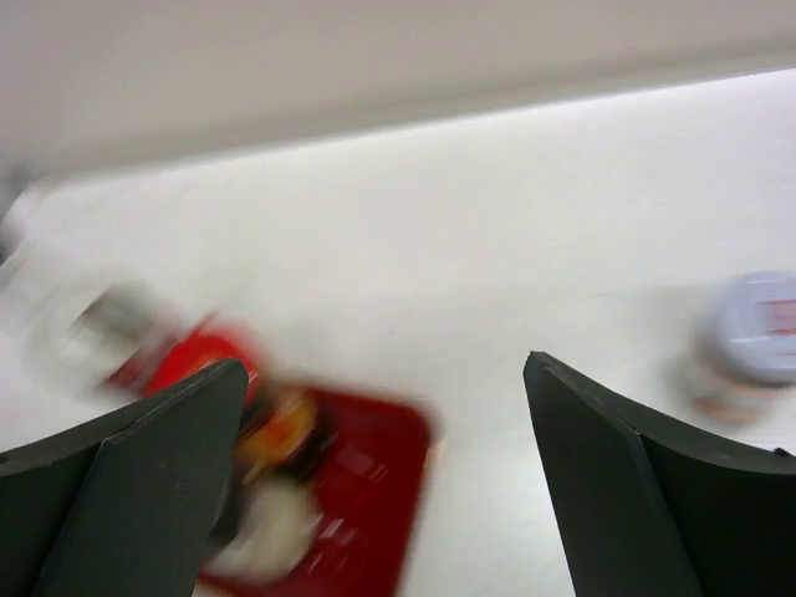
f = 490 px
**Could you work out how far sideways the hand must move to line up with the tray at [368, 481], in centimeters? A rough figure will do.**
2 cm left

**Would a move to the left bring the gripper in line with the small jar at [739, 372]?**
No

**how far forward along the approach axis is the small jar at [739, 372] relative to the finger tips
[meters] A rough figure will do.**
About 0.06 m

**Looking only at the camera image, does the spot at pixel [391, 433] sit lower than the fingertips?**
Yes

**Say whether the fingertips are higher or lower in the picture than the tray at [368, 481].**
Higher

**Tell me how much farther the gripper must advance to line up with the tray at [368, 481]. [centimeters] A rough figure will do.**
About 5 cm

